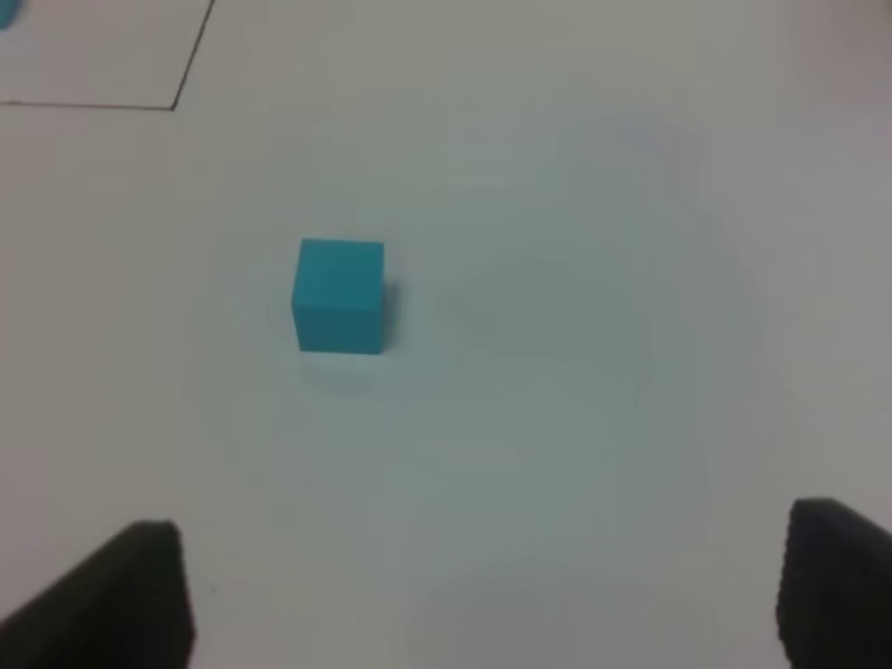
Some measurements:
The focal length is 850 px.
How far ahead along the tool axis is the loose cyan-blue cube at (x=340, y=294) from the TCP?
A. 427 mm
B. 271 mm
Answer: B.
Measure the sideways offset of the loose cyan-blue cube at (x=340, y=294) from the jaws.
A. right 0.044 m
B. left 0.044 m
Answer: B.
